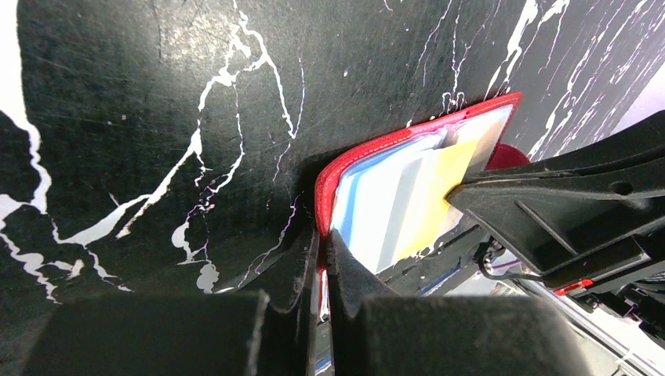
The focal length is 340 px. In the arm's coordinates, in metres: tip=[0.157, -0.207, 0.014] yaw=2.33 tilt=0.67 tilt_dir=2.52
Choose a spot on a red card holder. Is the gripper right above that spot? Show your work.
Red card holder: at (333, 176)
Where the gripper would land: (315, 226)
Gap right in the image: about 0.003 m
Gap up in the image: about 0.034 m
Image right, in the arm's axes = (cos(yaw), sin(yaw)) = (cos(2.33), sin(2.33)) = (-0.688, 0.725)
Image up, in the arm's axes = (-sin(yaw), cos(yaw)) = (-0.725, -0.688)
Move = gap right * image right + gap up * image up = 0.003 * (-0.688, 0.725) + 0.034 * (-0.725, -0.688) = (-0.027, -0.021) m
Target = tip + move = (0.157, -0.207) + (-0.027, -0.021) = (0.130, -0.228) m
Length of the move = sqrt((-0.027)^2 + (-0.021)^2) = 0.034 m
Lined up (within 0.02 m)? 0.034 >= 0.02, so no
